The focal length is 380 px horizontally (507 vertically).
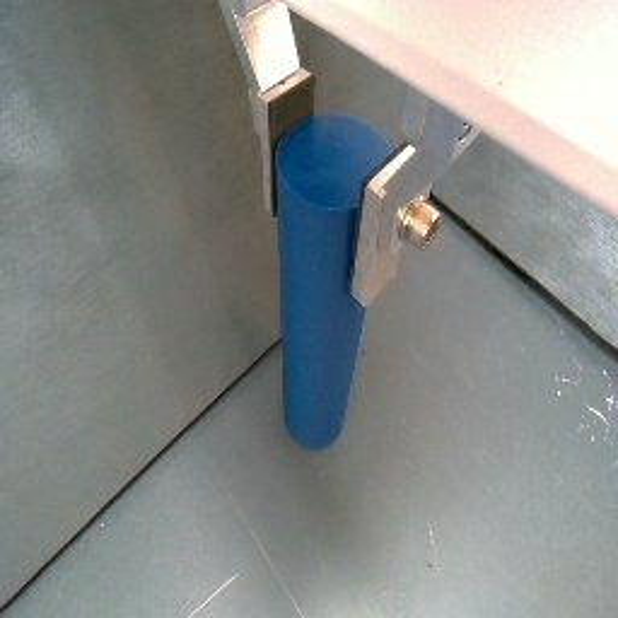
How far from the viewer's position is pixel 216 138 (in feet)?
0.757

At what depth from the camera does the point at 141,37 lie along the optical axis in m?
0.205

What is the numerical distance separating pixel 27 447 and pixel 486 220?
338 millimetres

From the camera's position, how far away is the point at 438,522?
220 millimetres

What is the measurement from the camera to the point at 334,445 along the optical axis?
0.785 feet

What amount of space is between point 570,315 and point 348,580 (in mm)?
230

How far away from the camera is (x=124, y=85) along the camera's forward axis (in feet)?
0.663

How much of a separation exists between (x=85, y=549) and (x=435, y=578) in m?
0.194

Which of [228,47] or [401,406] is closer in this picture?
[228,47]

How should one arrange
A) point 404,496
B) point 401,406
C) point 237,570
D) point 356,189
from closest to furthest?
point 356,189, point 237,570, point 404,496, point 401,406

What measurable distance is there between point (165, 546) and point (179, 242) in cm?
13.0

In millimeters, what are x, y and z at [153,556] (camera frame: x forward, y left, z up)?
(207, 82, -102)

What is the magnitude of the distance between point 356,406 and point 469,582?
97 mm

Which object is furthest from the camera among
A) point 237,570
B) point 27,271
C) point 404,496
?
point 404,496

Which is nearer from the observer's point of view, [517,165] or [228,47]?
[228,47]

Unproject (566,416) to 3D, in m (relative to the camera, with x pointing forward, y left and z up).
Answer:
(0.253, -0.179, -0.053)

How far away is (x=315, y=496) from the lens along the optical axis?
225 millimetres

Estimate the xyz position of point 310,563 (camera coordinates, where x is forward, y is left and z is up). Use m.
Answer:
(0.208, -0.005, -0.105)

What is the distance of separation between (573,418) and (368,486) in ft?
0.482

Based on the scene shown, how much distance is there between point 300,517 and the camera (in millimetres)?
219

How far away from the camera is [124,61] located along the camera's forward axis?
0.201 m

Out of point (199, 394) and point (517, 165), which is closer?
point (199, 394)

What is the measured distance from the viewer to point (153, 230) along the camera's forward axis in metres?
0.215
